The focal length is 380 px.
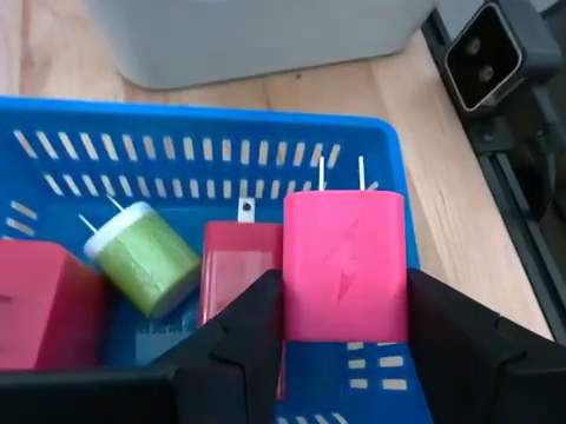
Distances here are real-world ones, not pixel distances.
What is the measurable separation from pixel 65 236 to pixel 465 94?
0.707 feet

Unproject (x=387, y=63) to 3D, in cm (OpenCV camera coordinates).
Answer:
(6.5, -9.2, 23.3)

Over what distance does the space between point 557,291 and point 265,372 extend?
19.4 cm

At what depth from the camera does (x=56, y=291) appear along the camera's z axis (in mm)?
111

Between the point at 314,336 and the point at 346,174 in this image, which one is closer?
the point at 314,336

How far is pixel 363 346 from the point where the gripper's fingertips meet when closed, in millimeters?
54

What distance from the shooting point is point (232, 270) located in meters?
0.127

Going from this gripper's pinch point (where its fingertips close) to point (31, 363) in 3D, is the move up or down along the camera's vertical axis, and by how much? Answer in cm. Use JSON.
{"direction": "down", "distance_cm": 1.9}

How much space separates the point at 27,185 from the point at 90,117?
49mm

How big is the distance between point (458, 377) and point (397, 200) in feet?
0.145

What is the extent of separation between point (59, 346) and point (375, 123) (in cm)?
12.6

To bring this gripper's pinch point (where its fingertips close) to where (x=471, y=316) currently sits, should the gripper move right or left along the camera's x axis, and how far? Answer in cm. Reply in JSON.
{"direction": "right", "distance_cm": 2.0}

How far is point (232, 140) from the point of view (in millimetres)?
143

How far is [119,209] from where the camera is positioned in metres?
0.174

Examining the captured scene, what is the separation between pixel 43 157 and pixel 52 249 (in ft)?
0.161

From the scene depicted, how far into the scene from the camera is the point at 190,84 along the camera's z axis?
0.666 ft

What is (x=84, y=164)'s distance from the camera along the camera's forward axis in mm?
150

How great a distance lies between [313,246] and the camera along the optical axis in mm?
96

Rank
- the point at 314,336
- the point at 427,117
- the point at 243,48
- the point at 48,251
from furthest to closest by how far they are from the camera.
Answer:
the point at 427,117
the point at 243,48
the point at 48,251
the point at 314,336

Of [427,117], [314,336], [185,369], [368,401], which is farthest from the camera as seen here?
[427,117]

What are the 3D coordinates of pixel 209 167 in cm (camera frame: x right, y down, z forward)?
(-2.9, -1.8, 15.5)

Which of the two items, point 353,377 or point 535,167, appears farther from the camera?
point 535,167

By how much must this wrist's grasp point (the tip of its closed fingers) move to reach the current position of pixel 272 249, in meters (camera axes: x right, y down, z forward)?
(-0.020, -0.008, 0.022)

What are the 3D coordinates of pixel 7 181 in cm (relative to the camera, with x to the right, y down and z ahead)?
(-10.2, -1.1, 14.7)

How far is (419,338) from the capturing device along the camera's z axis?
0.287 ft

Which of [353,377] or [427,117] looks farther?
[427,117]

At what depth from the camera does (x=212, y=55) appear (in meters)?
0.187
